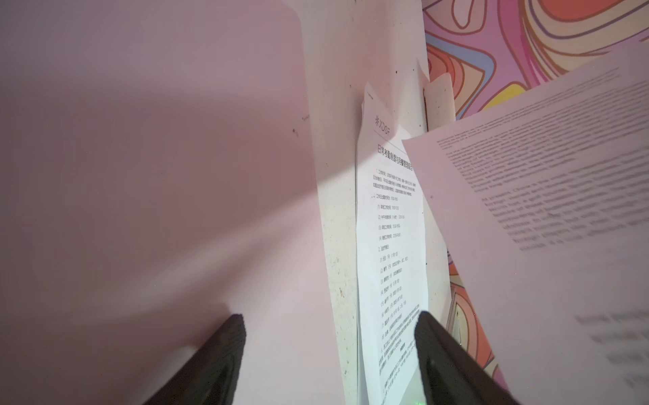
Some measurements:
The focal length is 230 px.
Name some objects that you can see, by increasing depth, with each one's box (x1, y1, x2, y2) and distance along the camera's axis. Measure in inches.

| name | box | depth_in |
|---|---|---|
| white printed paper | [357, 84, 428, 405] | 9.7 |
| colorful swirl patterned rug | [422, 0, 649, 387] | 17.7 |

